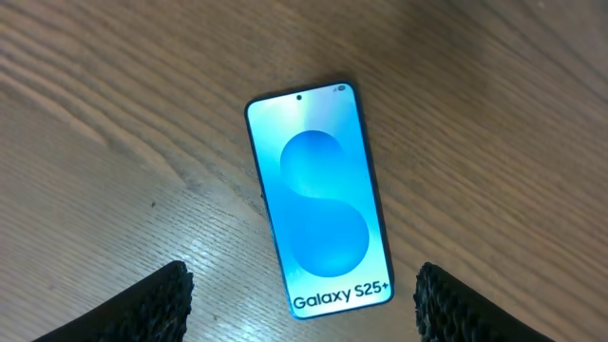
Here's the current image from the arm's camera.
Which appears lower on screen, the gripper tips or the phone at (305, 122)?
The gripper tips

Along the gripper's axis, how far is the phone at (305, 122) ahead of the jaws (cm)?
Approximately 12.7 cm

